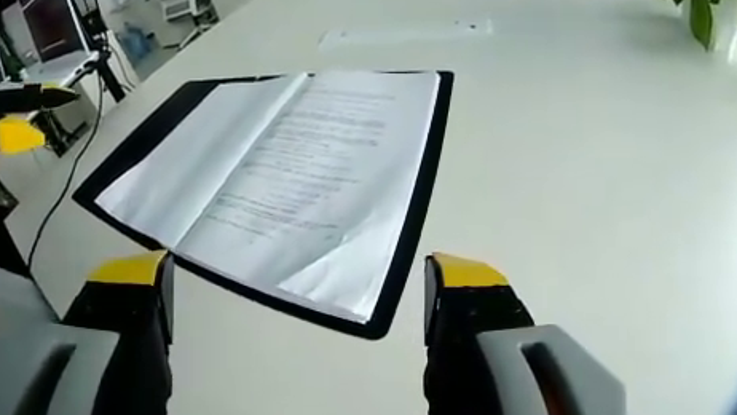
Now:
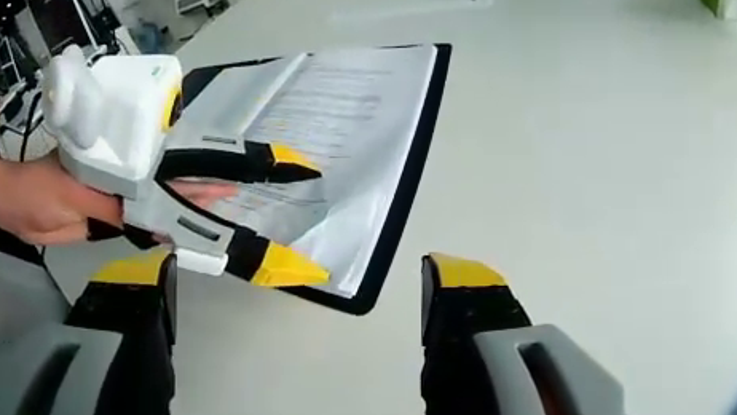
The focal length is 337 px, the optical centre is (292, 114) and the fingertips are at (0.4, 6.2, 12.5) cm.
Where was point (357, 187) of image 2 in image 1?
[366, 213]
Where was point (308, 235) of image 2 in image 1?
[322, 261]
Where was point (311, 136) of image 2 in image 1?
[316, 159]
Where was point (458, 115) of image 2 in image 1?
[461, 142]
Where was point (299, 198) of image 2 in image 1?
[307, 221]
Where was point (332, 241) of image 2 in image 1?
[346, 268]
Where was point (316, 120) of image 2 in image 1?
[320, 143]
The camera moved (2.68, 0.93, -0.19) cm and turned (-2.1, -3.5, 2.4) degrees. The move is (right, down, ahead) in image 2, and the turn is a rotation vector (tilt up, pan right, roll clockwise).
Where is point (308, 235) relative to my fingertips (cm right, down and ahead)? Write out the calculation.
In image 1: (322, 261)
Lens distortion: small
With the camera's turn undone = (322, 261) rotated by (2.1, 3.5, -2.4) degrees = (348, 246)
Parallax in x = 348 - 308 = 40 px
Pixels from centre = 348 - 292 = 56 px
Depth = (focal length * move right - pixels from centre * move ahead) / parallax = (337 * 2.68 - 56 * (-0.19)) / 40 = (903.16 - (-10.64)) / 40 = 913.8 / 40 = 22.8 cm
Right of the camera ≈ 1.2 cm
Down from the camera ≈ 8.6 cm
Offset = (right, down, depth) - fingertips = (1.2, 8.6, 22.8) - (0.4, 6.2, 12.5) = (0.8, 2.4, 10.3) cm
Would the fingertips close on that exact spot? no
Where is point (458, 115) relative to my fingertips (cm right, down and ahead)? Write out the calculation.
In image 1: (461, 142)
Lens distortion: too large to triangulate
Depth ≈ 27.8 cm
Right of the camera ≈ 15.0 cm
Down from the camera ≈ 0.1 cm
Offset = (right, down, depth) - fingertips = (15.0, 0.1, 27.8) - (0.4, 6.2, 12.5) = (14.6, -6.1, 15.3) cm
Would the fingertips close on that exact spot? no
